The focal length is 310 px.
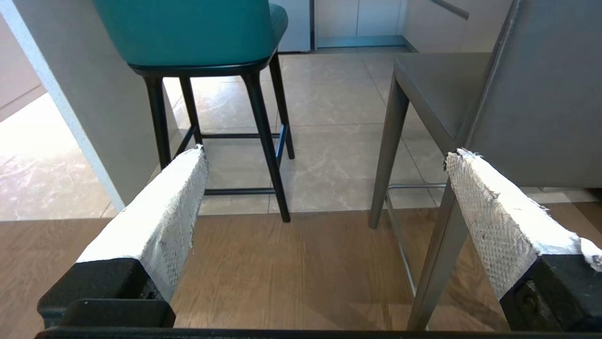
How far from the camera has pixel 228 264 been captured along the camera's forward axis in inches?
36.47

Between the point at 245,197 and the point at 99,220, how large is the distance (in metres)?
0.52

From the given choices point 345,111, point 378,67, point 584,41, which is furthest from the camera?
point 378,67

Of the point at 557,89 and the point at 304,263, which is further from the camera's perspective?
the point at 304,263

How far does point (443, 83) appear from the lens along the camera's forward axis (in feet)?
1.77

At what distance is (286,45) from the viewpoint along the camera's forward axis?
2.37m

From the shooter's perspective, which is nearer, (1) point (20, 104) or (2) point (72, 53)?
(2) point (72, 53)

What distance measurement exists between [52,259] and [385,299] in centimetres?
102.4

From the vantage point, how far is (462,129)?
1.241ft

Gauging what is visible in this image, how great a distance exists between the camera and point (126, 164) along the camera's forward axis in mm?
1080

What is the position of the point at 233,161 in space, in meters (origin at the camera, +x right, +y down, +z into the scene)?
(-0.295, -0.055, 1.328)

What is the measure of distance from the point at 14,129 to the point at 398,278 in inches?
78.69

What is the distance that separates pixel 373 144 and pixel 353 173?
0.24 meters

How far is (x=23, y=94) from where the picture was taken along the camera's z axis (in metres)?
1.79

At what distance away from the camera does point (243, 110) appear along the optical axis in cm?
170.8

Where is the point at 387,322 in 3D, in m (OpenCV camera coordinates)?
(0.219, 0.382, 0.779)

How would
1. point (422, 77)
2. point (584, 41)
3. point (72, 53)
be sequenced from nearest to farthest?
point (584, 41) < point (422, 77) < point (72, 53)

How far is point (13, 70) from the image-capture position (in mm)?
1740

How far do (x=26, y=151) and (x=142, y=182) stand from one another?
0.74 meters

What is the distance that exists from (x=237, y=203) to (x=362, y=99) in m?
1.03

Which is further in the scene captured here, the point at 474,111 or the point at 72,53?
the point at 72,53

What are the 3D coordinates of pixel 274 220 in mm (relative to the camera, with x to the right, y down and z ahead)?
(-94, 162, 1061)

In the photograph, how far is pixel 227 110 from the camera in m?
1.71
